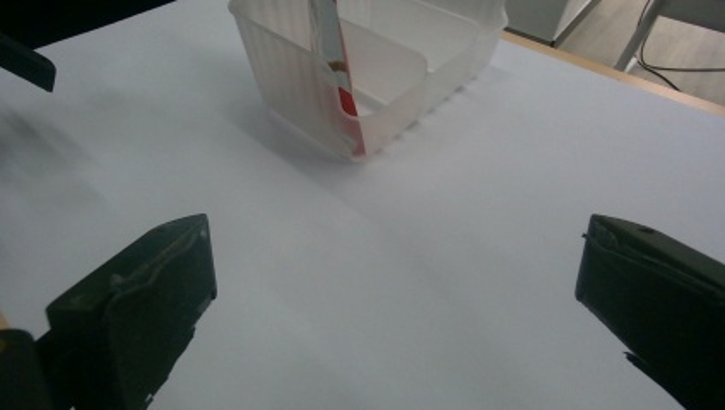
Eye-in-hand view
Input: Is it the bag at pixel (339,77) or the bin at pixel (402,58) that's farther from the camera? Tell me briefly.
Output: Farther: the bin
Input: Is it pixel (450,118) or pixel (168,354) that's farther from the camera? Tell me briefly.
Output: Farther: pixel (450,118)
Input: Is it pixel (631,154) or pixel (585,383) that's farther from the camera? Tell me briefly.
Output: Farther: pixel (631,154)
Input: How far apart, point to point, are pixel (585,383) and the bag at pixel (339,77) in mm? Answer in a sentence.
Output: It's about 228 mm.
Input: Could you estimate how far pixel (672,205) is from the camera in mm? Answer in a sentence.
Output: The camera is 279 mm from pixel (672,205).
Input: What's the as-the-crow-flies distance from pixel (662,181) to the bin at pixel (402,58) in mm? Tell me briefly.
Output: Around 230 mm, point to point.
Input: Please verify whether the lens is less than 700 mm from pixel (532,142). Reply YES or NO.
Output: YES
